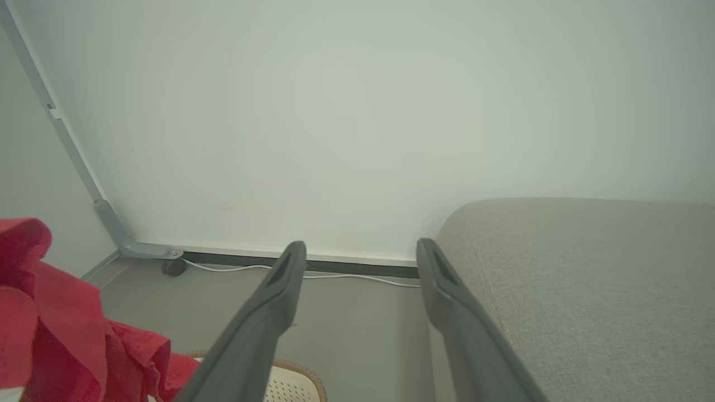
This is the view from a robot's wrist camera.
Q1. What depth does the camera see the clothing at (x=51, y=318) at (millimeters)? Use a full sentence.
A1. Looking through the camera, the clothing at (x=51, y=318) is about 145 mm away.

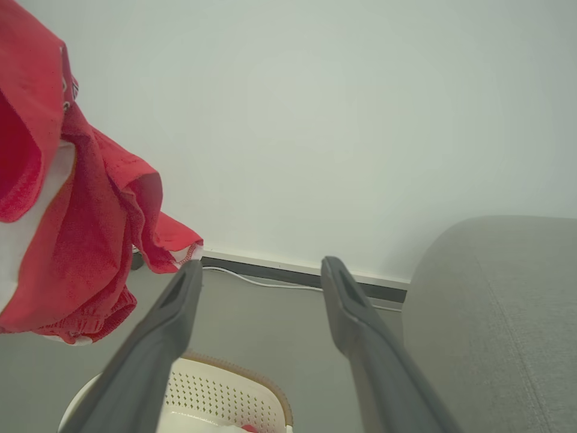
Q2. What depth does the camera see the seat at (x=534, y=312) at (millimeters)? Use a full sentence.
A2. Looking through the camera, the seat at (x=534, y=312) is about 304 mm away.

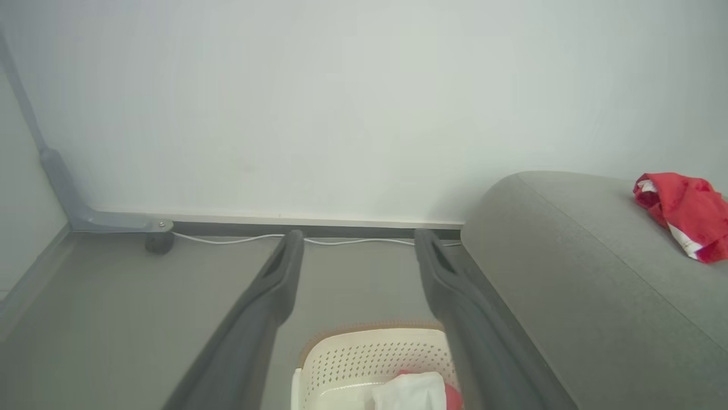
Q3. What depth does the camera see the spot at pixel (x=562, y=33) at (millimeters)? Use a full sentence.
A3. Looking through the camera, the spot at pixel (x=562, y=33) is about 584 mm away.

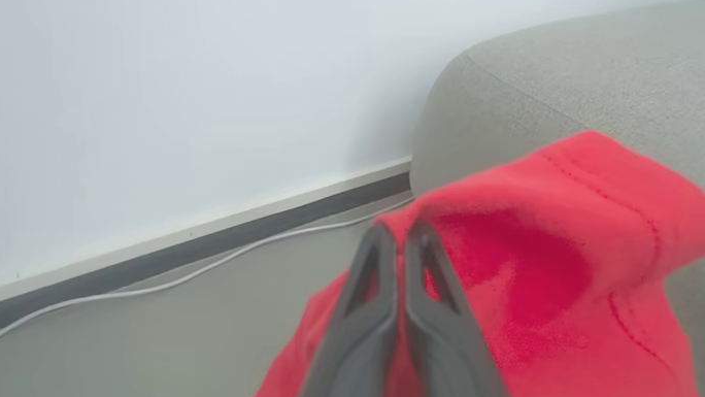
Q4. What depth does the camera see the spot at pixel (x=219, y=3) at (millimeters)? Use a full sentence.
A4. Looking through the camera, the spot at pixel (x=219, y=3) is about 584 mm away.

